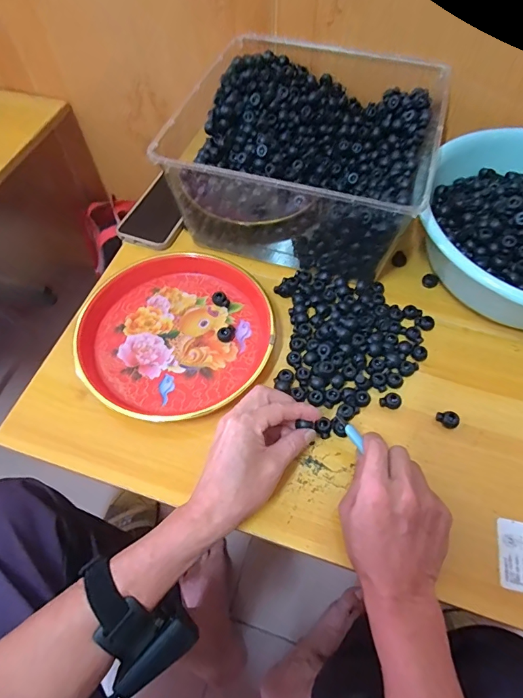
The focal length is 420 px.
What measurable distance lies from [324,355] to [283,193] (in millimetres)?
180

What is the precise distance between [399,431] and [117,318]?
13.79 inches

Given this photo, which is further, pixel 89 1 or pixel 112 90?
pixel 112 90

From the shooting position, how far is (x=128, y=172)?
32.75 inches

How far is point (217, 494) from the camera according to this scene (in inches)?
13.84

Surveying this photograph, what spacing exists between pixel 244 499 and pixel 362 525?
0.327 feet

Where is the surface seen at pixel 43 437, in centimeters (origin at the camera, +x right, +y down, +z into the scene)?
(-22.9, 9.2, 44.2)

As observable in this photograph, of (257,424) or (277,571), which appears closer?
(257,424)

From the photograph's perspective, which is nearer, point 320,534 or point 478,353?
point 320,534

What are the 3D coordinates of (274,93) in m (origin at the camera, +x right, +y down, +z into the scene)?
(0.016, -0.328, 0.541)

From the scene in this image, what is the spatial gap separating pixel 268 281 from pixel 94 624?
0.385m

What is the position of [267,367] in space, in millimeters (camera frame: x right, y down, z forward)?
(7, 21, 480)

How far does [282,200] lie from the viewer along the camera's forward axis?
0.455 m

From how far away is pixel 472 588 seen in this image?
0.368 meters

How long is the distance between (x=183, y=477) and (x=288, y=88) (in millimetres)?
496

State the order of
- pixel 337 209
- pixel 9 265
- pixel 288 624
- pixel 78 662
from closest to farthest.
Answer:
pixel 78 662 → pixel 337 209 → pixel 288 624 → pixel 9 265

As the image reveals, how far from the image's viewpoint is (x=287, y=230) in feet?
1.576

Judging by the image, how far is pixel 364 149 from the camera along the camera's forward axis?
56.4 cm

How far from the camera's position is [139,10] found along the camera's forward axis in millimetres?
571

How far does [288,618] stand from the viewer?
0.766m

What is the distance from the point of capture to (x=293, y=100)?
548mm

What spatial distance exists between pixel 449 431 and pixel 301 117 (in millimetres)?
429

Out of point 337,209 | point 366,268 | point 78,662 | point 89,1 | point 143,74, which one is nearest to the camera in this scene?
point 78,662
